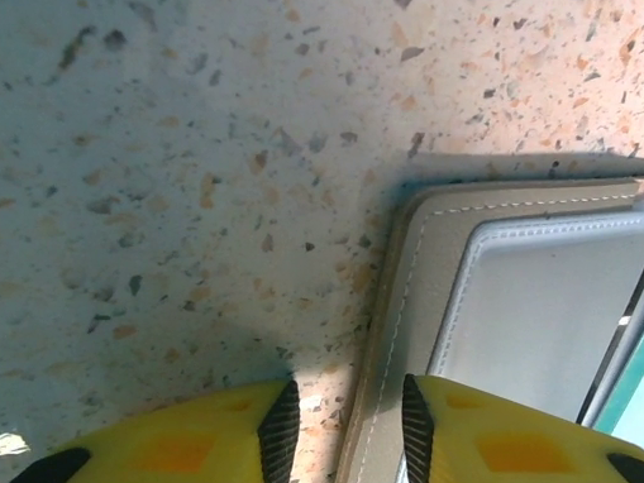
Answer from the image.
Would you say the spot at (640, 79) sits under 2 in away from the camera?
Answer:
No.
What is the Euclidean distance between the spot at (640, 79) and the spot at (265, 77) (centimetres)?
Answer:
About 7.7 cm.
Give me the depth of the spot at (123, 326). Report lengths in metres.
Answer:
About 0.070 m.
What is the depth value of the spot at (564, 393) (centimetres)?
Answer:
About 12.3 cm.
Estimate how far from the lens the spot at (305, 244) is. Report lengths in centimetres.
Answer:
About 7.7 cm.
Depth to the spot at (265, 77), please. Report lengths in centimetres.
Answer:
About 6.1 cm.
